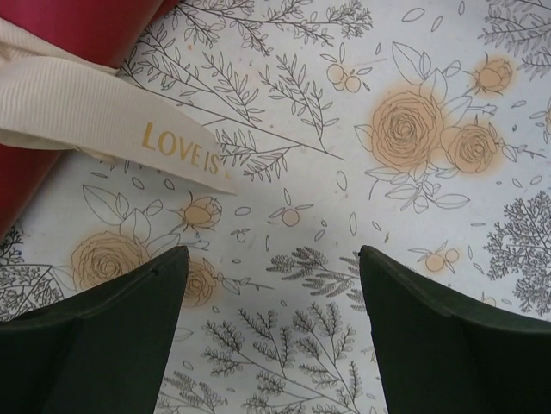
**Question:** Pixel <325, 343> is how far from the camera? (Unit: cm) Return JSON.
**Answer:** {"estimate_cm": 19.5}

**Question:** Pixel <3, 162> is how far from the camera? (Unit: cm) Return JSON.
**Answer:** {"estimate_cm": 12.6}

**Question:** Pixel <341, 32> is how far from the camera? (Unit: cm) Return JSON.
**Answer:** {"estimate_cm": 16.8}

**Question:** Pixel <22, 294> is how far from the camera? (Unit: cm) Return JSON.
**Answer:** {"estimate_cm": 17.2}

